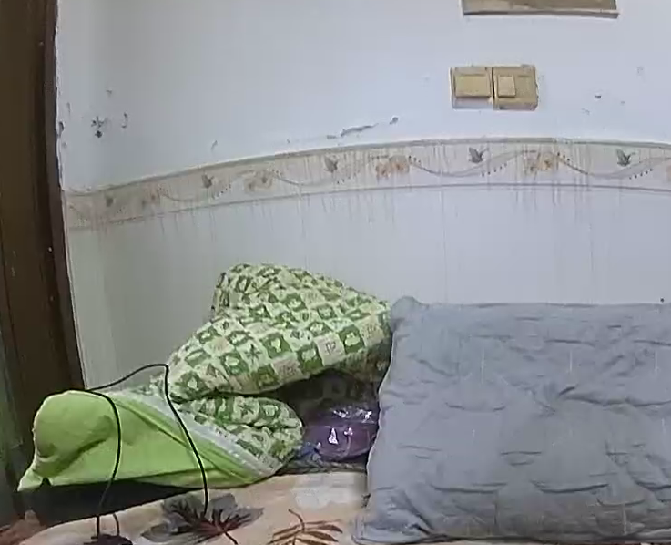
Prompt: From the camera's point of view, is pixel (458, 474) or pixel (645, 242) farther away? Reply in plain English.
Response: Pixel (645, 242).

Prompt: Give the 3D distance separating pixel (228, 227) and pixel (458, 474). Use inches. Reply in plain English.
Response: 31.6 inches or so.

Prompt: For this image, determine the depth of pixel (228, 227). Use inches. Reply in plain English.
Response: Depth: 49.6 inches.

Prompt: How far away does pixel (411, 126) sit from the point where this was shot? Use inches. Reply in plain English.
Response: I'd say 44.1 inches.

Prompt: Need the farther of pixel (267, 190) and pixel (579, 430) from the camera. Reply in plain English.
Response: It's pixel (267, 190).

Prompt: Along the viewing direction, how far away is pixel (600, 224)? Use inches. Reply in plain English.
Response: Roughly 40.1 inches from the viewpoint.

